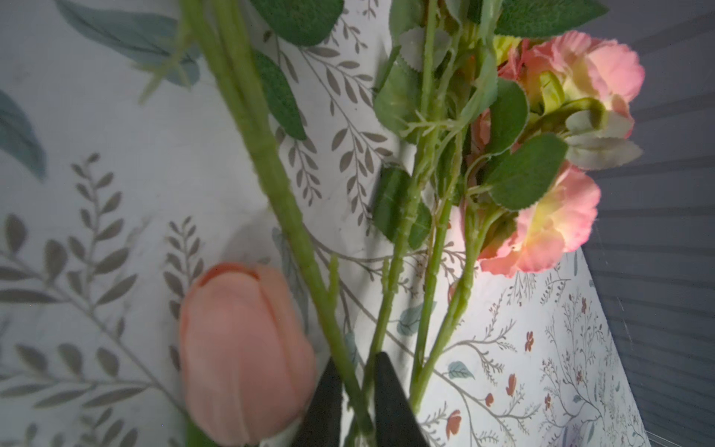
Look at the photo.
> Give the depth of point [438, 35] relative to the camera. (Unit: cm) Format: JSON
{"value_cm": 12}
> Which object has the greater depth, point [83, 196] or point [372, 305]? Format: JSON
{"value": "point [372, 305]"}
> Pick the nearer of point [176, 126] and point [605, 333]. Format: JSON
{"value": "point [176, 126]"}
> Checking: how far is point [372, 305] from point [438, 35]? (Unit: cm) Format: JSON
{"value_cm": 12}
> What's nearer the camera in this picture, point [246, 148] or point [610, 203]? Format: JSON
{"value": "point [246, 148]"}
